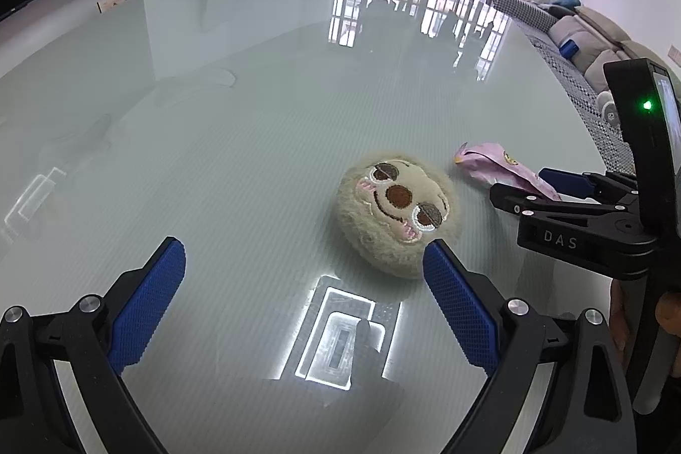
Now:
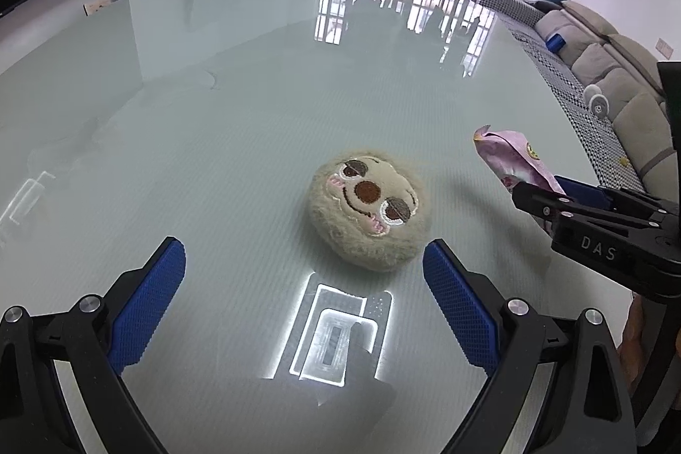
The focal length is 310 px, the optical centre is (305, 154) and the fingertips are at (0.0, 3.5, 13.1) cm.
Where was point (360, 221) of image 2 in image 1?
[392, 226]
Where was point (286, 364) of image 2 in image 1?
[292, 366]
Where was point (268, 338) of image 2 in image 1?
[273, 340]
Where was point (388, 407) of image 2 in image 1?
[397, 408]
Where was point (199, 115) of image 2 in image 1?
[214, 116]
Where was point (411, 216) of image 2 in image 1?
[443, 222]
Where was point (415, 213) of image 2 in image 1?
[447, 219]
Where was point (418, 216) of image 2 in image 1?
[449, 222]
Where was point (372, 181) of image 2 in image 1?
[403, 185]
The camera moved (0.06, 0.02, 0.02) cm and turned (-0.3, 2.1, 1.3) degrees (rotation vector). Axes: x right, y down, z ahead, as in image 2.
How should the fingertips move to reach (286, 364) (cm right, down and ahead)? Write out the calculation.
In image 1: (292, 366)
Lens distortion: too large to triangulate
Estimated depth ≈ 12.7 cm
Right of the camera ≈ -0.9 cm
Down from the camera ≈ 10.3 cm
From the fingertips = (right, down, depth) - fingertips = (-0.9, 10.3, 12.7) - (0.0, 3.5, 13.1) = (-0.9, 6.8, -0.4) cm
Would closing now pinch that exact spot? no
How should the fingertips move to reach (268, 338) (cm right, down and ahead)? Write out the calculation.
In image 1: (273, 340)
Lens distortion: too large to triangulate
Estimated depth ≈ 13.6 cm
Right of the camera ≈ -1.9 cm
Down from the camera ≈ 9.3 cm
From the fingertips = (right, down, depth) - fingertips = (-1.9, 9.3, 13.6) - (0.0, 3.5, 13.1) = (-1.9, 5.8, 0.5) cm
Would closing now pinch that exact spot? no
